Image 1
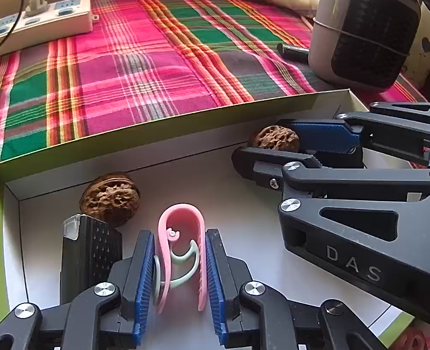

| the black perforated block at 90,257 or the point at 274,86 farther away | point at 274,86 |
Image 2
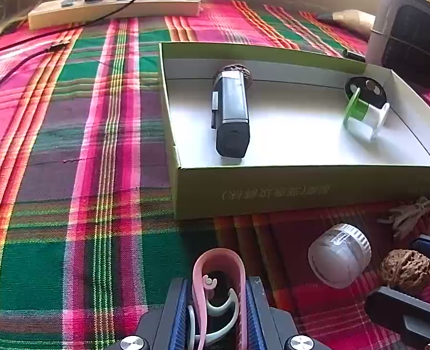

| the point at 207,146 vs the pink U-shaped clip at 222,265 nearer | pink U-shaped clip at 222,265 |
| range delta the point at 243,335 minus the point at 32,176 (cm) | -6.0 |
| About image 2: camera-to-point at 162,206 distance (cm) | 15.3 |
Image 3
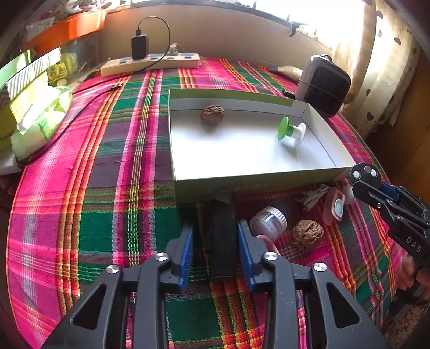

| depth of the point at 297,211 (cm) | 15.5 |
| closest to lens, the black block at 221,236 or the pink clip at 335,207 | black block |
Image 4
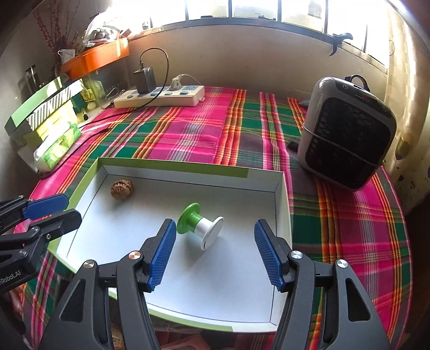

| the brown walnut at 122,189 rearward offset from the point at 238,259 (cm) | 3.1 |
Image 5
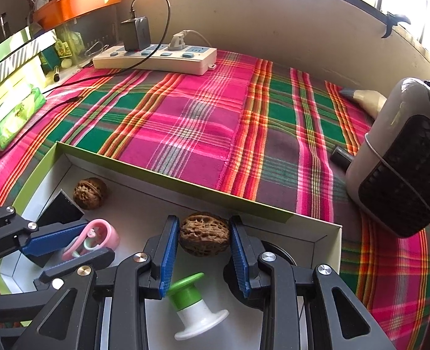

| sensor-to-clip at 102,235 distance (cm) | 10.9 |
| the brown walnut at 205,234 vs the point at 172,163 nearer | brown walnut at 205,234 |
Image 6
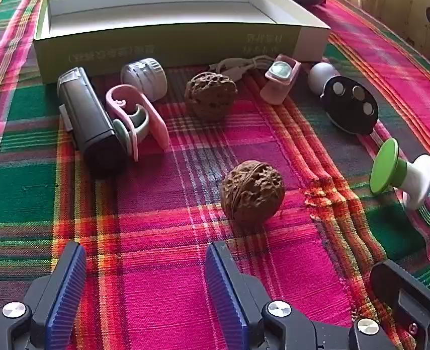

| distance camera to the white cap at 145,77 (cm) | 16.9 |
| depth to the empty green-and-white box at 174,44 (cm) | 20.2 |
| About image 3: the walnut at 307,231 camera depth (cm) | 11.9 |
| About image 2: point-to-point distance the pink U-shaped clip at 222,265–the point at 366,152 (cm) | 15.7 |
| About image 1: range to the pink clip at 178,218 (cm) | 11.9 |
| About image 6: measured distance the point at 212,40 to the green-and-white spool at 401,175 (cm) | 15.4 |
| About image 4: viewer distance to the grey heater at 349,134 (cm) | 12.9 |
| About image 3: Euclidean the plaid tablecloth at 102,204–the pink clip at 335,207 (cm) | 23.2 |
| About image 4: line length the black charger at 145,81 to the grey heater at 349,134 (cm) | 42.2 |
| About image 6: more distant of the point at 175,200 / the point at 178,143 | point at 178,143 |
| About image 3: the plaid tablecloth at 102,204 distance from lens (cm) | 12.6 |
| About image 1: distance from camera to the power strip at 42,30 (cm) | 21.2 |
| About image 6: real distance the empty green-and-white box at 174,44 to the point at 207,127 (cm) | 7.0 |
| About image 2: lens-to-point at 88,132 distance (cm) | 18.8 |
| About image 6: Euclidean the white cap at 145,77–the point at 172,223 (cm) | 8.7 |
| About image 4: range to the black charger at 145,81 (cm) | 32.9 |
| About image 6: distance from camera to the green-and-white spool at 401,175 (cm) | 15.3 |
